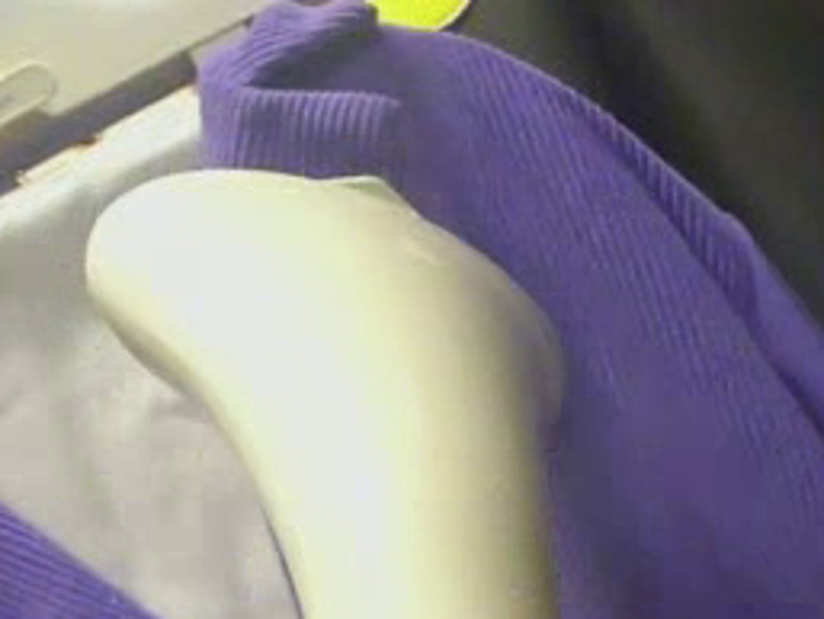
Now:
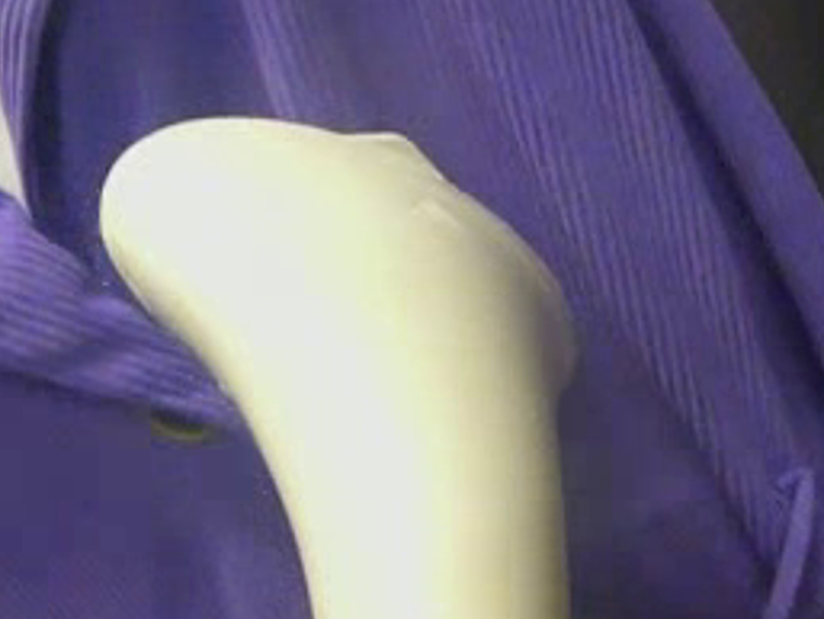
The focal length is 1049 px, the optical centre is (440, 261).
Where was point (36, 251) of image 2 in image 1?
out of view
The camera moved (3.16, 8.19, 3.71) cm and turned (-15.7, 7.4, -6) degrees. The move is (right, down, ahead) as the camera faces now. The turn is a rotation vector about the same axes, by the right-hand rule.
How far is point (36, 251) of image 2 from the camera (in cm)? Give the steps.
Match in image 1: out of view, so can't triangulate
Depth ≈ 22.0 cm
